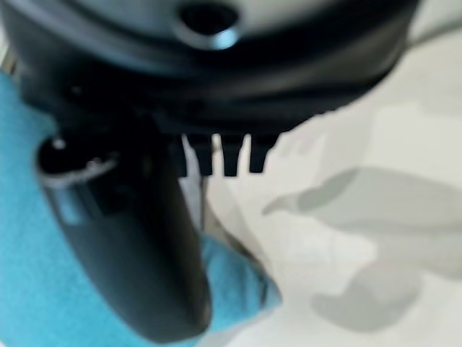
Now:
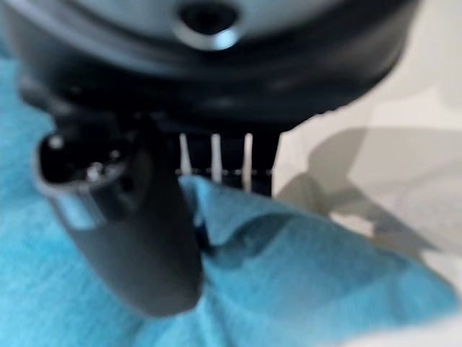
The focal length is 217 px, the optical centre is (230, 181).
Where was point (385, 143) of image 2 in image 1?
[279, 210]
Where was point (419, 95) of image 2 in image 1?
[295, 187]
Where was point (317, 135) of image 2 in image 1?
[247, 194]
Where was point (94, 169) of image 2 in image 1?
on the gripper
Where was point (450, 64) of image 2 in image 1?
[308, 176]
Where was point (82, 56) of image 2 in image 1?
on the gripper
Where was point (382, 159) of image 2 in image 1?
[277, 219]
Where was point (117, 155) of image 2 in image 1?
on the gripper
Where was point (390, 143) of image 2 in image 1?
[281, 210]
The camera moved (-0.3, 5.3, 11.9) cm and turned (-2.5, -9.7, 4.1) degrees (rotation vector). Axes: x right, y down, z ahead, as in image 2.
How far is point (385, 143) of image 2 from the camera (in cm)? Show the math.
Match in image 1: (279, 210)
Lens distortion: small
Without the rotation = (279, 210) rotated by (2.5, 9.7, -4.1) degrees = (321, 197)
Parallax in x = 321 - 385 = -64 px
Pixels from centre = 321 - 230 = 91 px
Depth = (focal length · move right - pixels from centre · move ahead) / parallax = (217 · (-0.3) - 91 · 11.9) / (-64) = (-65.1 - 1082.9) / (-64) = -1148 / (-64) = 17.9 cm
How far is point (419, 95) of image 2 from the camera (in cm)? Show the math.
Match in image 1: (295, 187)
Lens distortion: small
Without the rotation = (295, 187) rotated by (2.5, 9.7, -4.1) degrees = (338, 171)
Parallax in x = 338 - 419 = -81 px
Pixels from centre = 338 - 230 = 108 px
Depth = (focal length · move right - pixels from centre · move ahead) / parallax = (217 · (-0.3) - 108 · 11.9) / (-81) = (-65.1 - 1285.2) / (-81) = -1350.3 / (-81) = 16.7 cm
